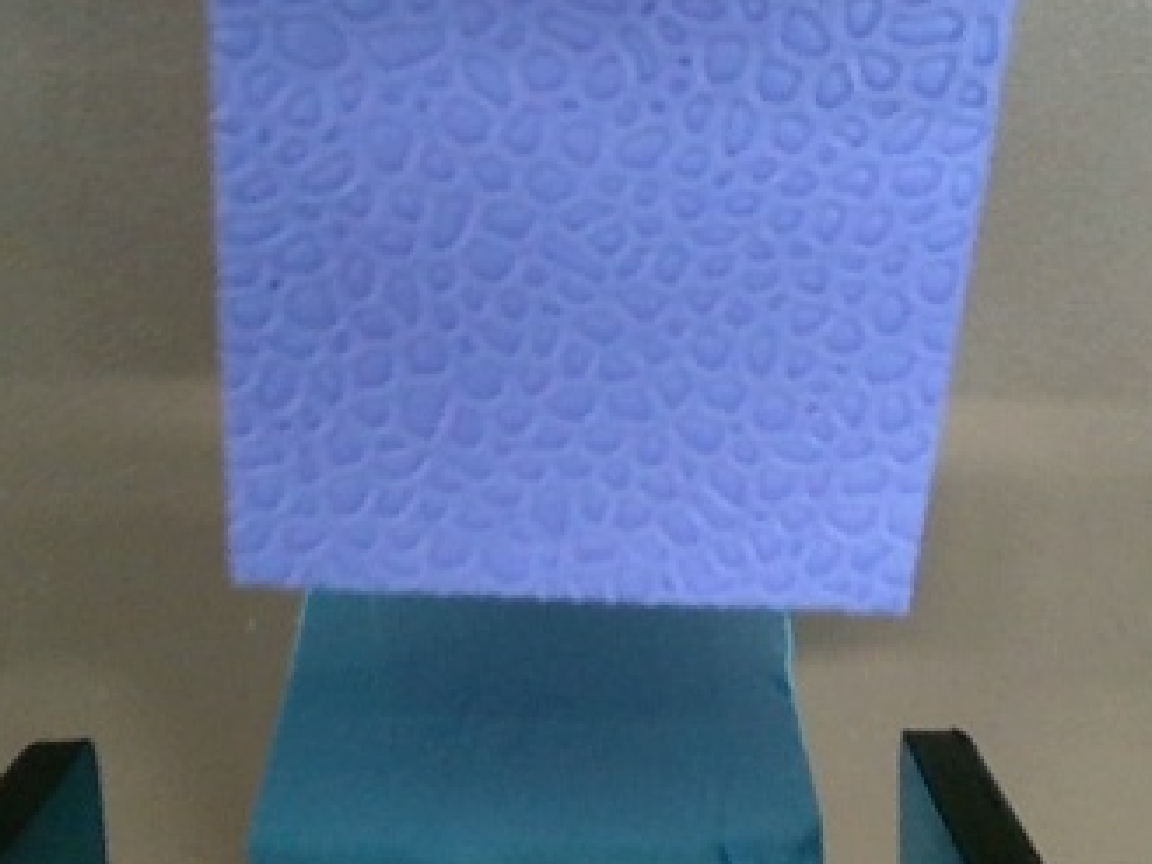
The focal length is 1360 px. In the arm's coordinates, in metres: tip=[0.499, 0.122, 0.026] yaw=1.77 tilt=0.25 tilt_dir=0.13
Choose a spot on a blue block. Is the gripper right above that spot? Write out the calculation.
Blue block: at (533, 837)
Going straight down, the gripper lands at: (504, 767)
Gap right in the image ~ 0.006 m
Gap up in the image ~ 0.018 m (measured in the arm's xy plane; from this camera angle, the point appears below the landing spot)
Image right, in the arm's axes = (cos(yaw), sin(yaw)) = (cos(1.77), sin(1.77)) = (-0.198, 0.980)
Image up, in the arm's axes = (-sin(yaw), cos(yaw)) = (-0.980, -0.198)
Move = gap right * image right + gap up * image up = 0.006 * (-0.198, 0.980) + 0.018 * (-0.980, -0.198) = (-0.019, 0.002) m
Target = tip + move = (0.499, 0.122) + (-0.019, 0.002) = (0.480, 0.124) m
Length of the move = sqrt((-0.019)**2 + 0.002**2) = 0.019 m
Lined up (within 0.02 m)? 0.019 < 0.02, so yes
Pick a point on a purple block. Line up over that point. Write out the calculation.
Purple block: at (604, 145)
Going straight down, the gripper lands at: (504, 767)
Gap right in the image ~ 0.013 m
Gap up in the image ~ 0.087 m
Image right, in the arm's axes = (cos(yaw), sin(yaw)) = (cos(1.77), sin(1.77)) = (-0.198, 0.980)
Image up, in the arm's axes = (-sin(yaw), cos(yaw)) = (-0.980, -0.198)
Move = gap right * image right + gap up * image up = 0.013 * (-0.198, 0.980) + 0.087 * (-0.980, -0.198) = (-0.088, -0.004) m
Target = tip + move = (0.499, 0.122) + (-0.088, -0.004) = (0.411, 0.118) m
Length of the move = sqrt((-0.088)**2 + (-0.004)**2) = 0.088 m
Lined up before the move (within 0.02 m)? 0.088 >= 0.02, so no
